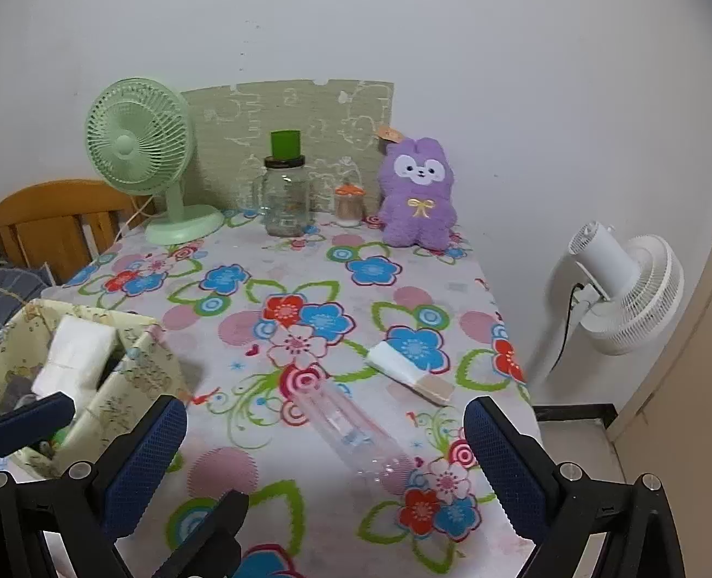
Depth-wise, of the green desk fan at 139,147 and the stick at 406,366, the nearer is the stick.
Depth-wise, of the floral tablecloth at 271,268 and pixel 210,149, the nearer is the floral tablecloth at 271,268.
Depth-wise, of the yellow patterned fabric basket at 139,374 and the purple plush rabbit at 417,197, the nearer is the yellow patterned fabric basket.
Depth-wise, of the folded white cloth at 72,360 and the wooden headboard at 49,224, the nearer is the folded white cloth.
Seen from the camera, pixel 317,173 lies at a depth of 66.8 cm.
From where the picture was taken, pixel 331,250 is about 55.3 cm away.
